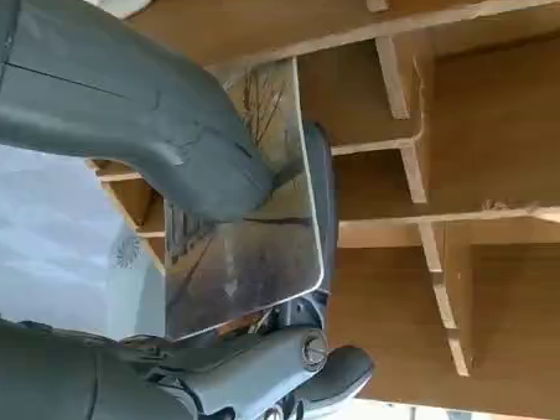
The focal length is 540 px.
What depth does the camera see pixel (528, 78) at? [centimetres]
14.1
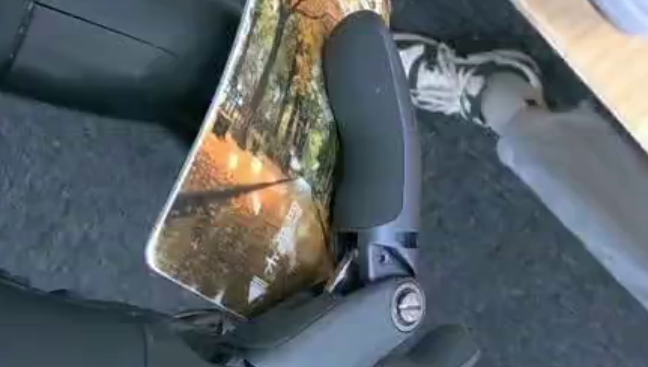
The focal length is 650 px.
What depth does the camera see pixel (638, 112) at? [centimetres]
20.7
